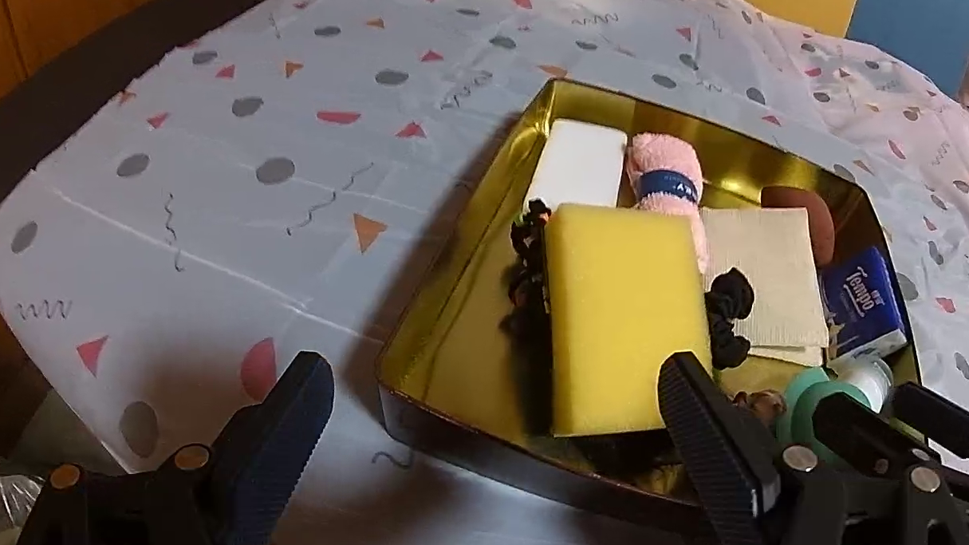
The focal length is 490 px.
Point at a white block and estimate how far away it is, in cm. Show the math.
Pixel: (579, 163)
Opposite edges: (537, 160), (620, 177)
Span in pixels = √((620 − 537)² + (177 − 160)²) = 85 px
Physical span ≈ 5.7 cm
Depth = focal length × physical span ÷ span in pixels = 490 × 5.7 ÷ 85 = 32.9 cm
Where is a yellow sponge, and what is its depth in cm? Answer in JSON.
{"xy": [623, 310], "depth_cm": 19.8}
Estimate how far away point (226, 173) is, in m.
0.324
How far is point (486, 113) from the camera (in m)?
0.403
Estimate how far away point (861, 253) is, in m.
0.261
